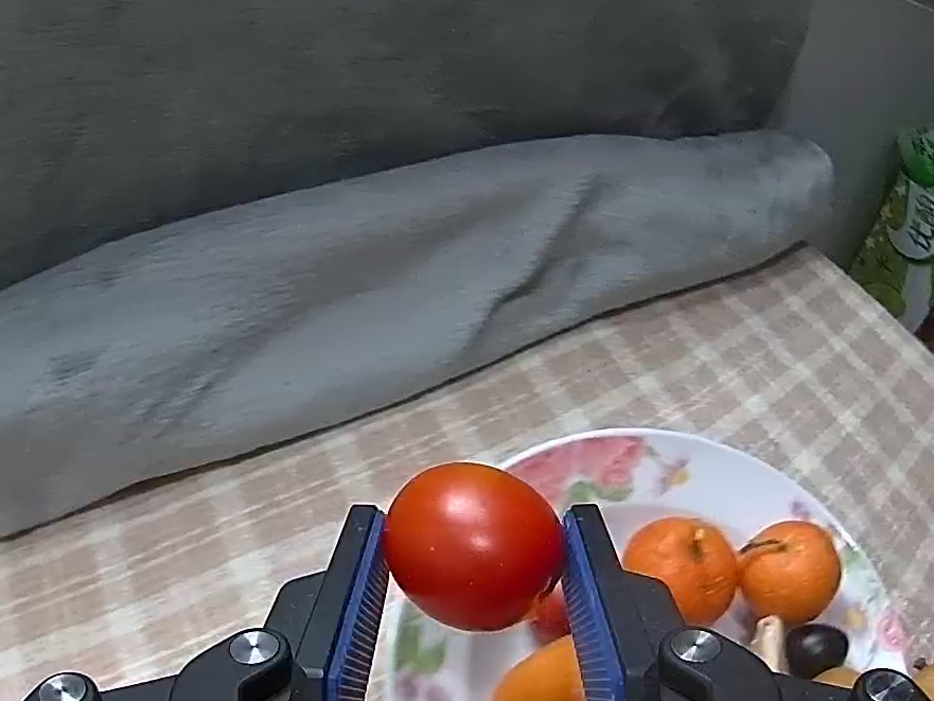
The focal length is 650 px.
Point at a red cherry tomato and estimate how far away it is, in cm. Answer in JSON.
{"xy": [473, 543], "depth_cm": 10.3}
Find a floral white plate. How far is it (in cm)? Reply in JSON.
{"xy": [644, 476], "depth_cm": 22.8}
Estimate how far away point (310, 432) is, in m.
0.251
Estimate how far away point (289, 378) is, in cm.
23.6
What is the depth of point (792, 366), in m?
0.324
